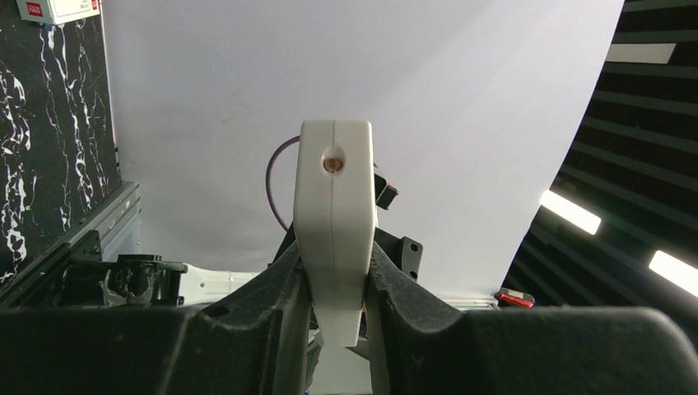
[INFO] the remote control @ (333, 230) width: 0.8 inches.
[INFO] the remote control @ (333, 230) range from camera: 3.4 inches.
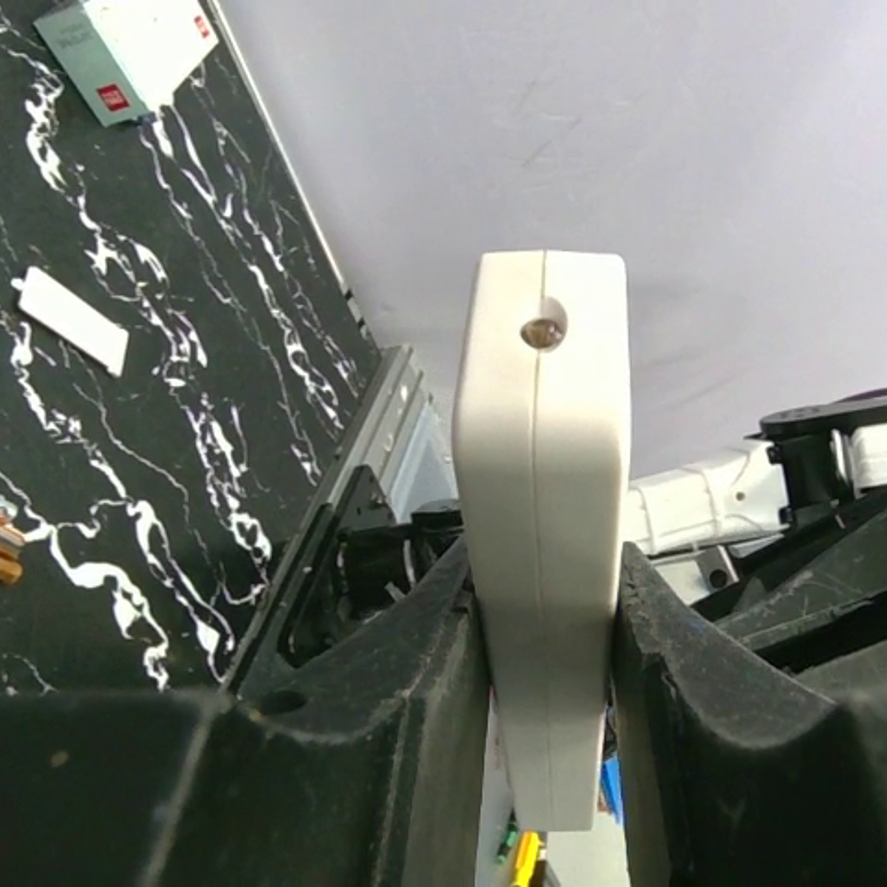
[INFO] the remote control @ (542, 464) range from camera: 3.3 inches.
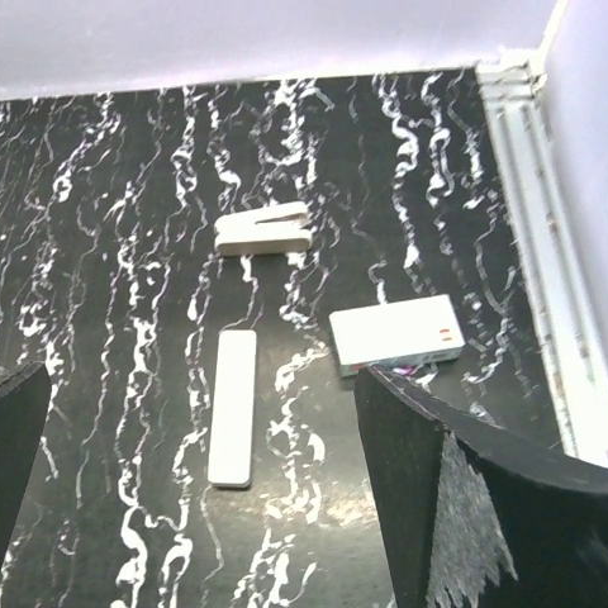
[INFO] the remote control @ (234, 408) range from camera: 20.2 inches.
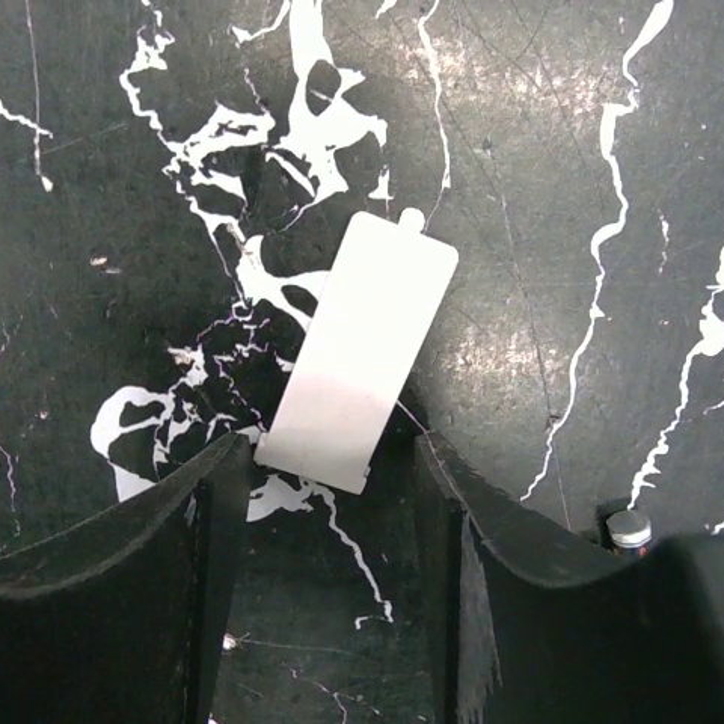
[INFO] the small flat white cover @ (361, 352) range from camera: 5.6 inches.
